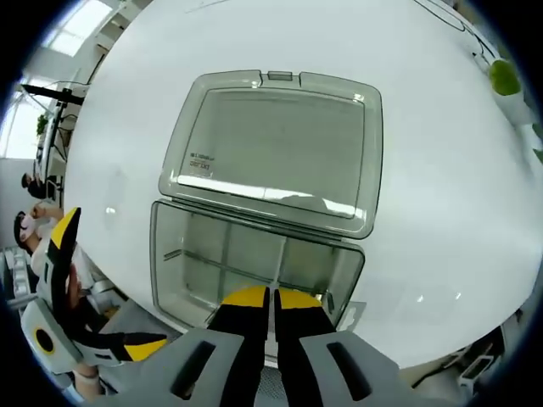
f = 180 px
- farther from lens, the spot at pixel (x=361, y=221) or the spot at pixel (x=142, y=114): the spot at pixel (x=142, y=114)
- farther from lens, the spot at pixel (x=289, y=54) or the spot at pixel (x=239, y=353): the spot at pixel (x=289, y=54)
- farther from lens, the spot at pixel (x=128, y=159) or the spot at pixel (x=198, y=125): the spot at pixel (x=128, y=159)
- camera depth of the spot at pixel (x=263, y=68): 15 cm
